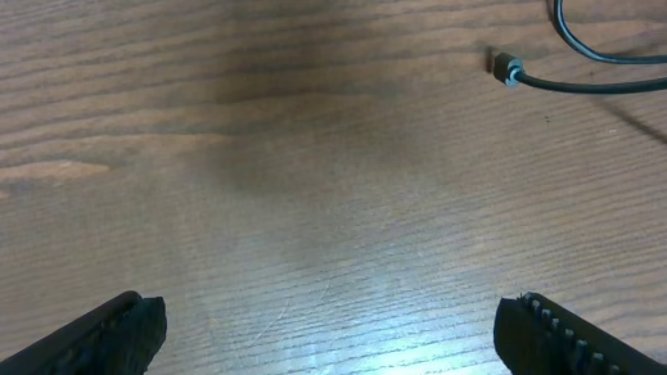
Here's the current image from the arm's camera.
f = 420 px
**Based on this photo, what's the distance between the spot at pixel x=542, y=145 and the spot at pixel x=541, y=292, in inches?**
3.3 inches

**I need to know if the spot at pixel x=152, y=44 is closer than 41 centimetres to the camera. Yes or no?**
Yes

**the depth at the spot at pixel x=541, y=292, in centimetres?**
23.9 centimetres

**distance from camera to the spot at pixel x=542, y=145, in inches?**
9.6 inches

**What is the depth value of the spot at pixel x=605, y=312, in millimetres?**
238 millimetres

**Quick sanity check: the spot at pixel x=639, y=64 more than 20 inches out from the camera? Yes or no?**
No

